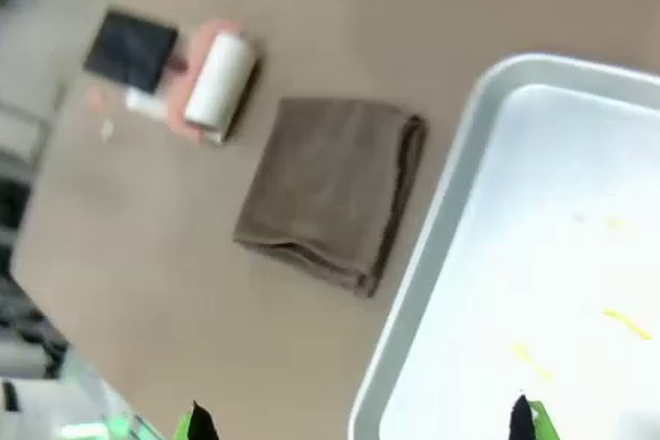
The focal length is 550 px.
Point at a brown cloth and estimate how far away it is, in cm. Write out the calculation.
Location: (332, 183)
Opposite edges: (302, 267), (361, 102)
Apparent size = √((361 - 302)² + (267 - 102)²) = 175 px
True size ≈ 16.1 cm
Distance = focal length · true size / apparent size = 550 · 16.1 / 175 = 50.6 cm
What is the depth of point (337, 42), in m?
0.538
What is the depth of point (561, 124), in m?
0.393
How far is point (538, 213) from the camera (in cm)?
39.2
